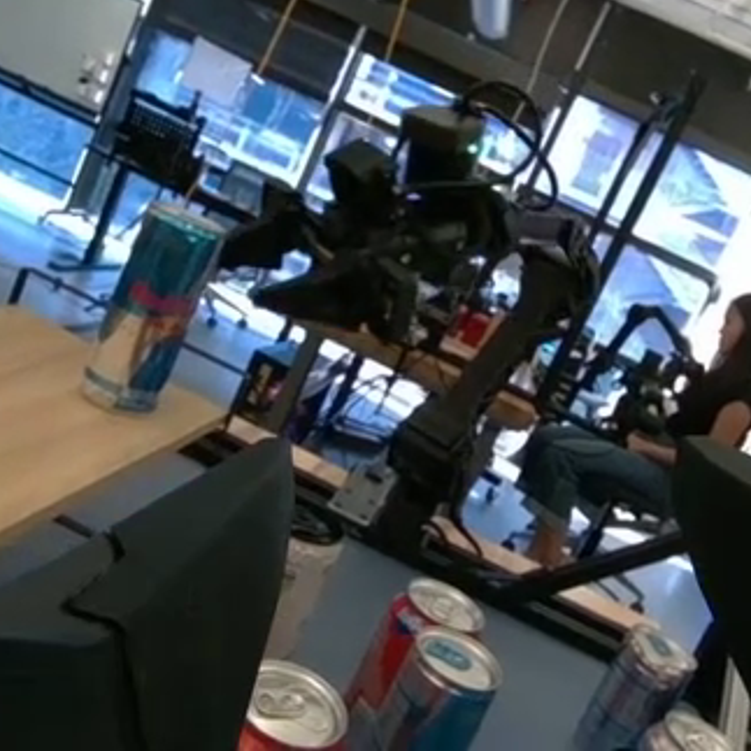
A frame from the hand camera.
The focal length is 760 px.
- Quick one: fingertip distance to the blue Red Bull can at (445, 684)?
- 33.5 centimeters
